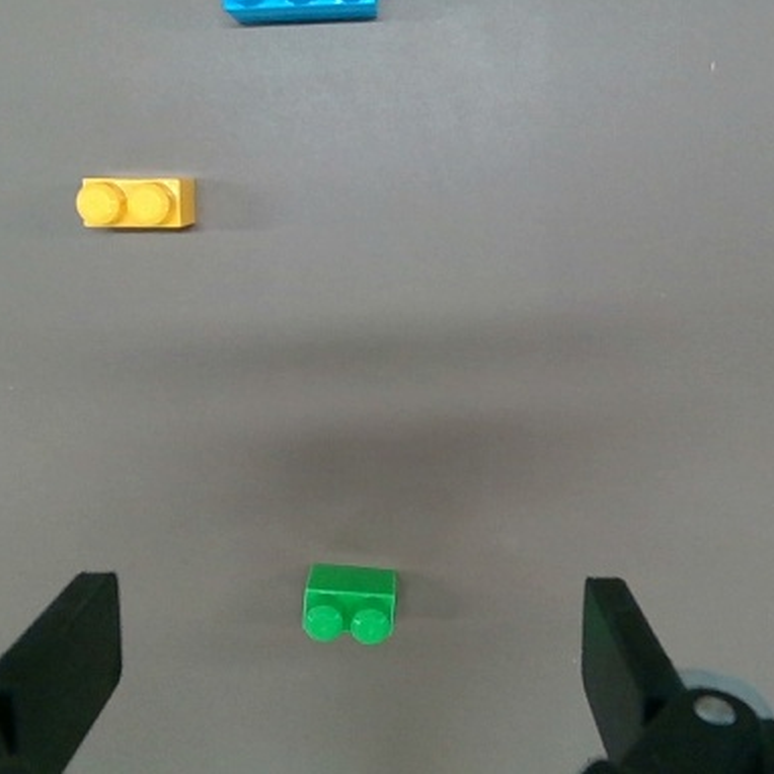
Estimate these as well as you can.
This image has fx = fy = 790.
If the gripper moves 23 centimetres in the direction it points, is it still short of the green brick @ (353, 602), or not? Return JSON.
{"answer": true}
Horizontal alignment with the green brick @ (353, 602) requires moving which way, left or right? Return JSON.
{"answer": "left"}
